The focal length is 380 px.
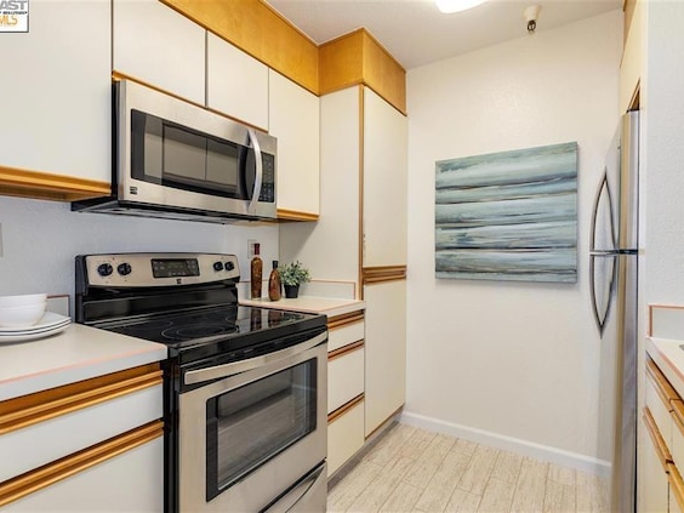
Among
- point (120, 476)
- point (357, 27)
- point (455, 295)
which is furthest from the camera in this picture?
point (455, 295)

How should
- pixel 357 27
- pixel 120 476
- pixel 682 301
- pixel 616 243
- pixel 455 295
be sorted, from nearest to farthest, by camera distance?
pixel 120 476 → pixel 682 301 → pixel 616 243 → pixel 357 27 → pixel 455 295

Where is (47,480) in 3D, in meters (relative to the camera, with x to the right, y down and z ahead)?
(-0.69, 0.53, 0.86)

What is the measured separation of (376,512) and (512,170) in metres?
1.95

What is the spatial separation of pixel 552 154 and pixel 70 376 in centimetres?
239

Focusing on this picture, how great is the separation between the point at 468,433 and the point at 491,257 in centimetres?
112

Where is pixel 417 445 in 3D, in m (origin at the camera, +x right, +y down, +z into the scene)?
(0.46, 1.17, 2.38)

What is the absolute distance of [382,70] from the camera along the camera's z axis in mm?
2340

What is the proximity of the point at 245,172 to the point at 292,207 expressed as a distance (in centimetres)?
40

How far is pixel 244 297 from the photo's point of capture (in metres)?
2.19

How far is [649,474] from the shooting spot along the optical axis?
1.26 metres

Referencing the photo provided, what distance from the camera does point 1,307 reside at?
1073 mm

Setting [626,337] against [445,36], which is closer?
[626,337]

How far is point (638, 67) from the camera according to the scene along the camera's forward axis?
1.51 meters

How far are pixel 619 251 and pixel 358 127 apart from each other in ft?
4.47

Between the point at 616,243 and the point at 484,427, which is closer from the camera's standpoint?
the point at 616,243

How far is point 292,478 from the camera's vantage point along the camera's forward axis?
60.6 inches

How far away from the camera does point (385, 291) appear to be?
2.38 meters

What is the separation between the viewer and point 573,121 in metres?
2.16

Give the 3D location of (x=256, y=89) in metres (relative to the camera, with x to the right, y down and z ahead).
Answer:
(-0.42, -0.81, 1.83)

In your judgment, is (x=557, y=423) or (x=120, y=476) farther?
(x=557, y=423)

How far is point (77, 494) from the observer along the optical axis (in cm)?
91

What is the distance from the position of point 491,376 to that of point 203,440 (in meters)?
1.84
